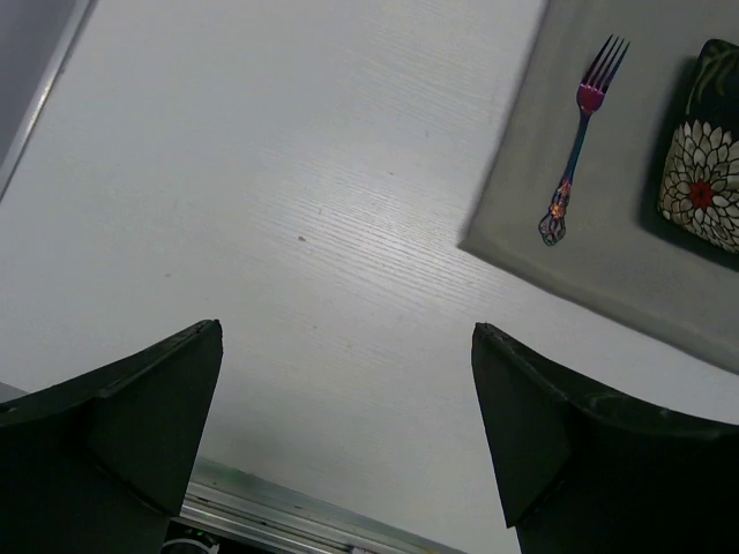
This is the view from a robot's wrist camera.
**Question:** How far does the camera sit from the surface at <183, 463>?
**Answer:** 11.9 centimetres

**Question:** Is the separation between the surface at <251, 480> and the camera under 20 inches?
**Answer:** yep

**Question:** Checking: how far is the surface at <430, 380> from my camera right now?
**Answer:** 40.7 centimetres

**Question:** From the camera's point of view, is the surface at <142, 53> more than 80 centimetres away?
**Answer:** nope

